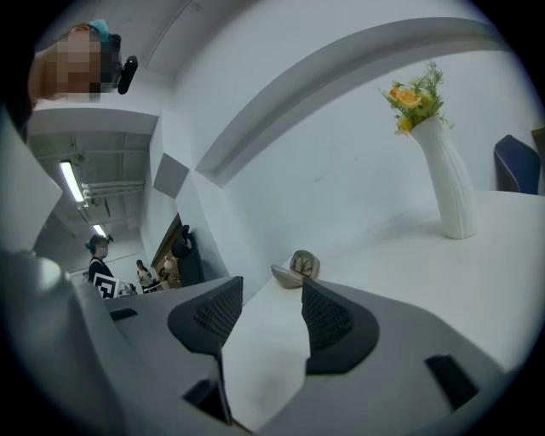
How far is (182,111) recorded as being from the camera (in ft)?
2.597

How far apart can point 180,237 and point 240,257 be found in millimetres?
386

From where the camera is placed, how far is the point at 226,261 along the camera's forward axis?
0.693 metres

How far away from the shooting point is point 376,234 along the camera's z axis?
1.247ft

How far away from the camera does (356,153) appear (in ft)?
1.470

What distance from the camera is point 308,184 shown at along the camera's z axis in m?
0.574

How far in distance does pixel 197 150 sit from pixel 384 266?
1.025 meters

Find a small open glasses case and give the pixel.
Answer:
(298, 268)

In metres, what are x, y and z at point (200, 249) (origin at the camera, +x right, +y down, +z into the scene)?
(-0.491, 0.231, 0.803)

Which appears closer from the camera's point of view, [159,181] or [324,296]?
[324,296]

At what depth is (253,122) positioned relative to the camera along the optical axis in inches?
24.15

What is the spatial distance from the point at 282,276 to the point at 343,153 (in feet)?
1.740

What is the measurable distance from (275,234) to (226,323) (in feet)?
2.053

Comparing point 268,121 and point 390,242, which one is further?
point 268,121

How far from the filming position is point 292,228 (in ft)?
2.130

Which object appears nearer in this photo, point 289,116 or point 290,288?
point 290,288

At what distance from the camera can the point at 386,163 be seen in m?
0.393

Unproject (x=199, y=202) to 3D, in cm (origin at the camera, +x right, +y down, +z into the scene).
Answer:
(-44.0, -8.1, 72.0)
